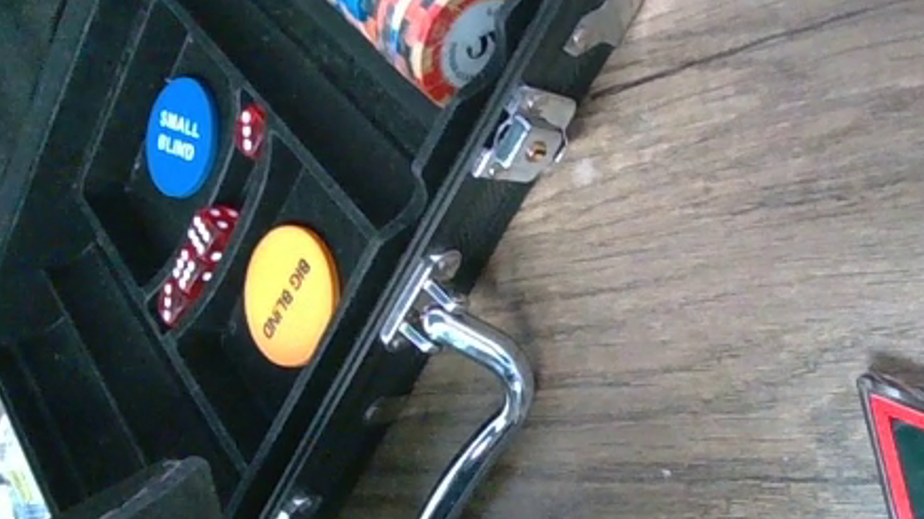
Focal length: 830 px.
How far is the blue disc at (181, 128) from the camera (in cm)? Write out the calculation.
True span ≈ 4.8 cm
Opposite edges: (181, 79), (181, 199)
Span in the image = 199 - 79 = 120 px
Depth = focal length × true span / span in the image = 830 × 4.8 / 120 = 33.2 cm
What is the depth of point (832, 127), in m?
0.189
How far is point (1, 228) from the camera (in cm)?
34.7
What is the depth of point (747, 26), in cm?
20.2
